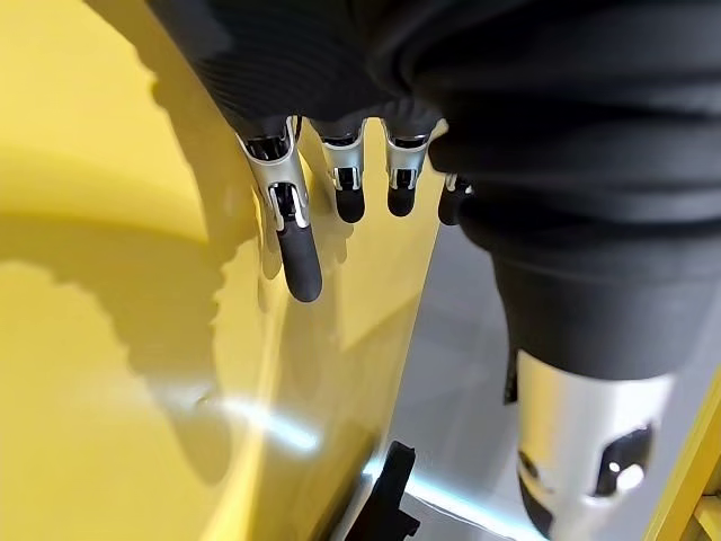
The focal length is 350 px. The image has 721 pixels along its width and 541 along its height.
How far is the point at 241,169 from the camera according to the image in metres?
0.135

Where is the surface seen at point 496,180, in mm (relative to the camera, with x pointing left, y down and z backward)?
(-20, -17, -54)

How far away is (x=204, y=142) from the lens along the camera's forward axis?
0.378 ft

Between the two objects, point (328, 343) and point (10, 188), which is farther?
point (328, 343)

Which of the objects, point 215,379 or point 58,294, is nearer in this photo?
point 58,294

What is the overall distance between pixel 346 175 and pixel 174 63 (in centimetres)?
8.6

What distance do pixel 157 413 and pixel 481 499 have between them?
0.873 meters

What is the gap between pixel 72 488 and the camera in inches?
4.19

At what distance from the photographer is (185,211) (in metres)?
0.116

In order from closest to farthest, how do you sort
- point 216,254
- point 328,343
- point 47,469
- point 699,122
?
point 699,122 → point 47,469 → point 216,254 → point 328,343

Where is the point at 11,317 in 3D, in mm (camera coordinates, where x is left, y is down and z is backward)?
(81, 6, -80)

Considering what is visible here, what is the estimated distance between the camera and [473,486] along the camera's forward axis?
806 millimetres

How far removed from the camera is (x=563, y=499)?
0.068 meters

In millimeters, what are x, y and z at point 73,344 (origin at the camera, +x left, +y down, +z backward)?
(79, 14, -95)

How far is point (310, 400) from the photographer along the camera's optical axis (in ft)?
0.911

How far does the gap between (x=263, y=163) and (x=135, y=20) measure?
0.046 meters

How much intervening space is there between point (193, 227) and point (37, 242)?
45mm

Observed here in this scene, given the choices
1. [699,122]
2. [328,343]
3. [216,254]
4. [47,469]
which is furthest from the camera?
[328,343]

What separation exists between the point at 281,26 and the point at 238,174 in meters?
0.075

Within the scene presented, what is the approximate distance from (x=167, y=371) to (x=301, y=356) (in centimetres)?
11.1

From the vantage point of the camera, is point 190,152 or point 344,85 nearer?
point 344,85

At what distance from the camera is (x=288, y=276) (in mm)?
150

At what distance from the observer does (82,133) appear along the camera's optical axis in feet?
0.271
